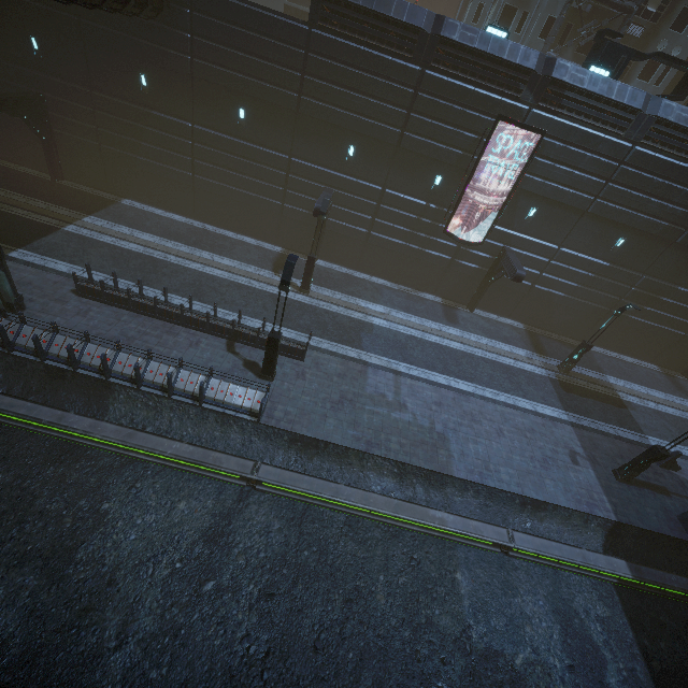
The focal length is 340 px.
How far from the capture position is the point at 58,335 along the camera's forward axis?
13.1 m

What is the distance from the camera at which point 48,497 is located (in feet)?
35.3

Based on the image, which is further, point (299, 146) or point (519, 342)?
point (519, 342)

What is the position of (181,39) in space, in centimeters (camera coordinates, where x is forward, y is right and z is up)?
(1798, -851, 1593)

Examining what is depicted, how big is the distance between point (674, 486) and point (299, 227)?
1007 inches

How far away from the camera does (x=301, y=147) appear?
20.6m

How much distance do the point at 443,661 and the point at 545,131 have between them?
23.4m

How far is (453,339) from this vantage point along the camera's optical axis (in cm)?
2170

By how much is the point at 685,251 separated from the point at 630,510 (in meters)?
16.9

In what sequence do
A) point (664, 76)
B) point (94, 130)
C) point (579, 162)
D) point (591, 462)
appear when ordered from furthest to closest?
point (664, 76) > point (94, 130) > point (579, 162) > point (591, 462)

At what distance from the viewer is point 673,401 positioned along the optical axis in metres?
23.4

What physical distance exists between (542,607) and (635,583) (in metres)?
4.78

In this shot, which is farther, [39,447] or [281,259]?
[281,259]

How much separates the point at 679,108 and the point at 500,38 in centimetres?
1011

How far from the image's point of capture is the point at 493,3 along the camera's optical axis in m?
27.4

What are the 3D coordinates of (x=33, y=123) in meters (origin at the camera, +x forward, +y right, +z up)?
(20.45, -18.44, 13.13)

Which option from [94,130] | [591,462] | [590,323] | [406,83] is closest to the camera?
[591,462]

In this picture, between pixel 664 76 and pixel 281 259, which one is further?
pixel 664 76

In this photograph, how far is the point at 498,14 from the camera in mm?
25688

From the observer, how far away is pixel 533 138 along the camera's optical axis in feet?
61.4

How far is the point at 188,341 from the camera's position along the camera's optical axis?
15.7 m

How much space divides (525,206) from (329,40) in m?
14.2

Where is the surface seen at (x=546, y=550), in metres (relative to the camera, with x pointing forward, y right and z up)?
(13.12, 7.73, -7.90)
